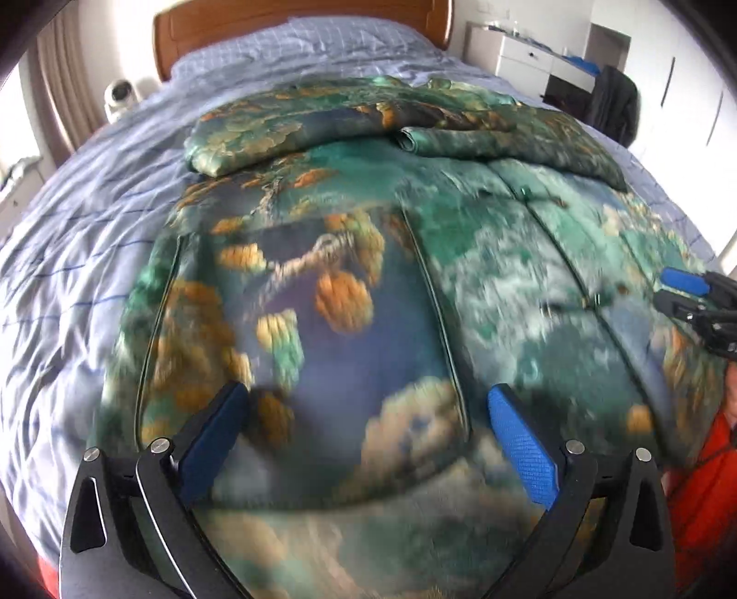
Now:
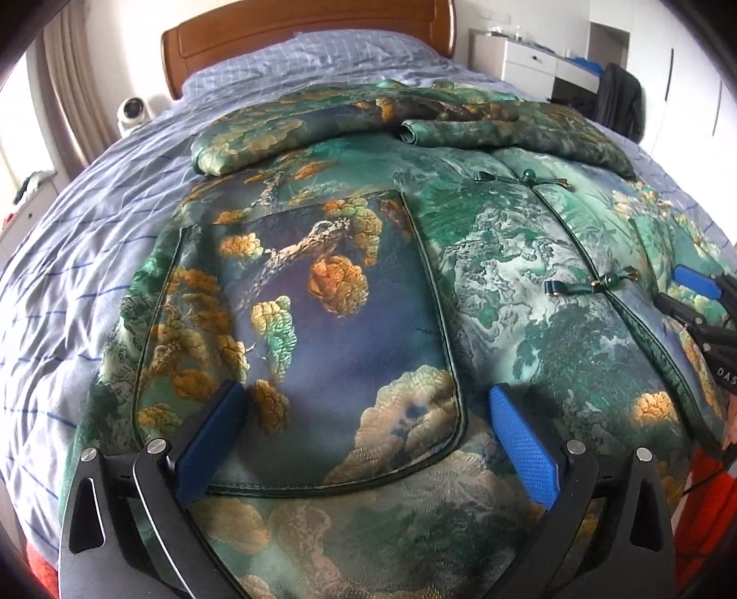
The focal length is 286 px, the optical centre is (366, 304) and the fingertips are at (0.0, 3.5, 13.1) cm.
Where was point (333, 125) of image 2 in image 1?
[333, 129]
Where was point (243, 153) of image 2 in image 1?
[240, 155]
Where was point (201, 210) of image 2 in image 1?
[198, 216]
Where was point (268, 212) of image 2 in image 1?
[269, 222]
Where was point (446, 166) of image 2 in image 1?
[445, 179]
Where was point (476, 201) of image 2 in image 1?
[474, 219]
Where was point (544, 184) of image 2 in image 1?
[539, 201]
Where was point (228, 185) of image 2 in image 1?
[225, 189]
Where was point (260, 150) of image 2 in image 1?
[258, 153]
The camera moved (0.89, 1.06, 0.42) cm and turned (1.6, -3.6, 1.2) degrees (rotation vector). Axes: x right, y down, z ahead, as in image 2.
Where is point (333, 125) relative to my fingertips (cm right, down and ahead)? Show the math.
In image 1: (333, 129)
Lens distortion: too large to triangulate
Estimated depth ≈ 19.3 cm
Right of the camera ≈ -2.6 cm
Down from the camera ≈ -14.2 cm
Offset = (right, down, depth) - fingertips = (-2.6, -14.2, 19.3) - (0.0, 3.5, 13.1) = (-2.6, -17.7, 6.2) cm
Is that point where the fingertips would close? no
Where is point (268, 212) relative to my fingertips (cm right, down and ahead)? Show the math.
In image 1: (269, 222)
Lens distortion: too large to triangulate
Estimated depth ≈ 13.9 cm
Right of the camera ≈ -5.1 cm
Down from the camera ≈ -4.9 cm
Offset = (right, down, depth) - fingertips = (-5.1, -4.9, 13.9) - (0.0, 3.5, 13.1) = (-5.1, -8.4, 0.8) cm
Is that point where the fingertips would close? no
